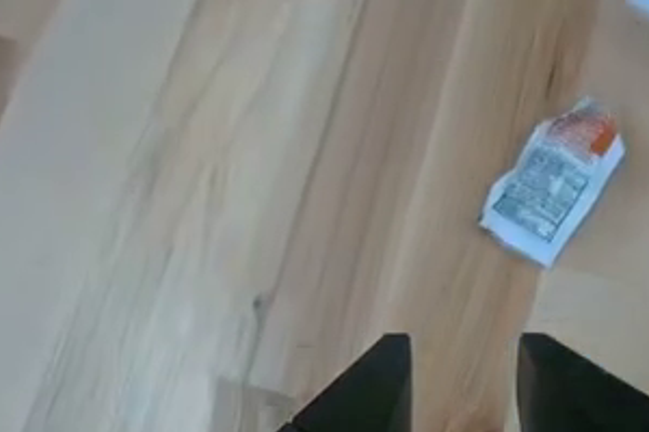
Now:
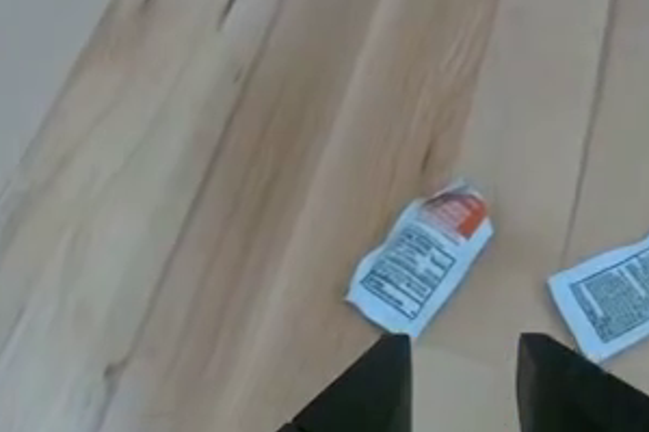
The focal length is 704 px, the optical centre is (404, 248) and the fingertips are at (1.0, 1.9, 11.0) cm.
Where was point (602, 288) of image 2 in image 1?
out of view
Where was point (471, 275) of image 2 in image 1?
[606, 195]
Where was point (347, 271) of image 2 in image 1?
[479, 195]
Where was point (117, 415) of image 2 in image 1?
[269, 344]
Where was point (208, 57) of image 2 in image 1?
out of view
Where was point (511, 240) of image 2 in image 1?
[645, 158]
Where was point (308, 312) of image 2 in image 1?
[443, 239]
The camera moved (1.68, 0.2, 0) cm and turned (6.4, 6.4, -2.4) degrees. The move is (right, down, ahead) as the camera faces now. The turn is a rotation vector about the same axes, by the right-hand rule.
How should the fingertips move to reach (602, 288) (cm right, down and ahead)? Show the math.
In image 1: out of view, so can't triangulate
Estimated depth ~ 23.3 cm
Right of the camera = (x - centre x) * depth / focal length = (602 - 404) * 23.3 / 704 = 6.6 cm
Down from the camera = (y - centre y) * depth / focal length = (288 - 248) * 23.3 / 704 = 1.3 cm
From the fingertips = (right, down, depth) - fingertips = (6.6, 1.3, 23.3) - (1.0, 1.9, 11.0) = (5.6, -0.6, 12.3) cm
If I closed now, would that point be between the fingertips? no
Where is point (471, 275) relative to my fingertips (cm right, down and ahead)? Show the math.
In image 1: (606, 195)
Lens distortion: small
Without the rotation = (606, 195) rotated by (-6.4, -6.4, 2.4) degrees = (523, 281)
Disparity in x = 523 - 471 = 52 px
Pixels from centre = 523 - 404 = 119 px
Depth = (focal length * move right - pixels from centre * move ahead) / disparity = (704 * 1.68 - 119 * 0) / 52 = (1182.72 - 0) / 52 = 1182.72 / 52 = 22.7 cm
Right of the camera = (x - centre x) * depth / focal length = (471 - 404) * 22.7 / 704 = 2.2 cm
Down from the camera = (y - centre y) * depth / focal length = (275 - 248) * 22.7 / 704 = 0.9 cm
From the fingertips = (right, down, depth) - fingertips = (2.2, 0.9, 22.7) - (1.0, 1.9, 11.0) = (1.2, -1.0, 11.7) cm
If I closed now, would that point be between the fingertips? no
